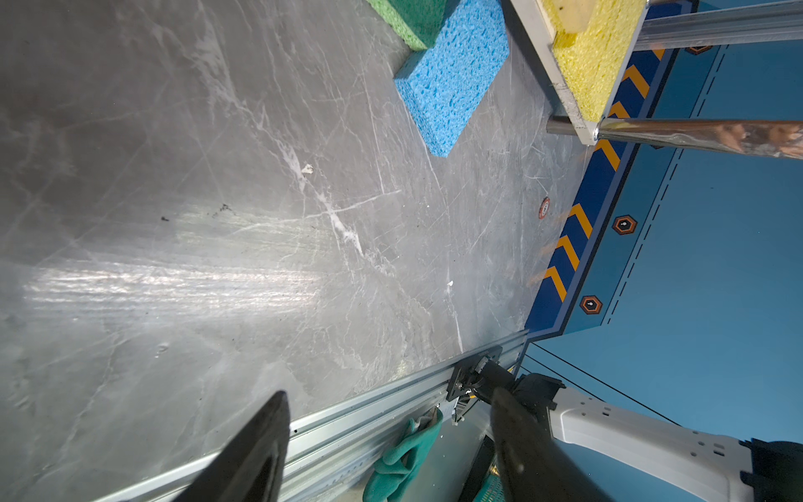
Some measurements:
wrist cam up-down from the gripper's centerline to the pale yellow sponge at (589, 53)	11.8 cm up.
wrist cam up-down from the gripper's centerline to the dark green sponge at (414, 18)	12.8 cm up.
TCP to the pale yellow sponge at (589, 53) along tool axis	22.4 cm.
required lateral move for the pale yellow sponge at (589, 53)	Right.
TCP lateral offset to the dark green sponge at (414, 18)	1.7 cm right.
camera-to-dark green sponge at (414, 18) distance	17.7 cm.
